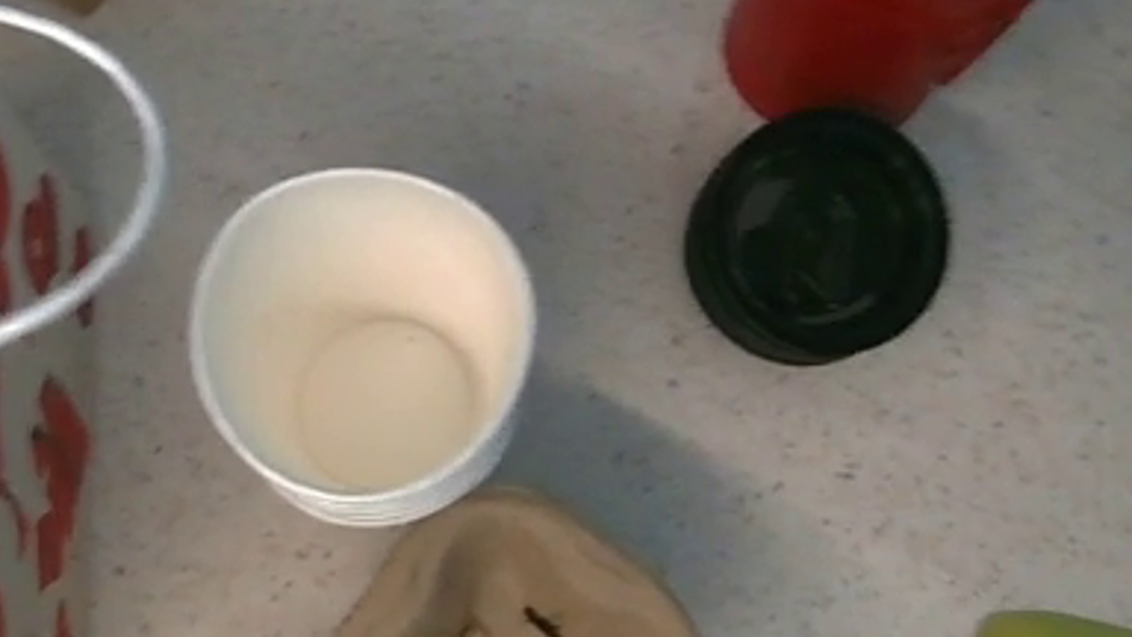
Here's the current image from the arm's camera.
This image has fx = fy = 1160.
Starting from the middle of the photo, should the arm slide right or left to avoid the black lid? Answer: left
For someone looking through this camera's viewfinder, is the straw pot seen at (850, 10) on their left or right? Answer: right
